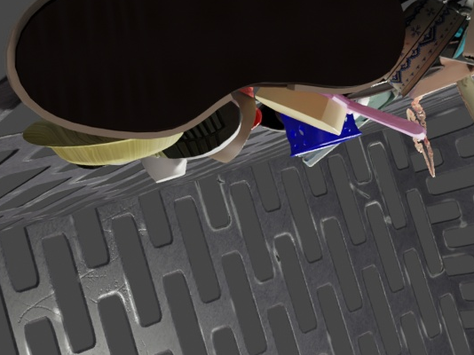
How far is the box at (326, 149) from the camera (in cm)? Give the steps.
Edges: (303, 162), (391, 90)
True size ≈ 18.6 cm
Apparent size = √((391 − 303)² + (162 − 90)²) = 114 px
Focal length ≈ 810 px
Depth = focal length × true size / apparent size = 810 × 18.6 / 114 = 132.2 cm
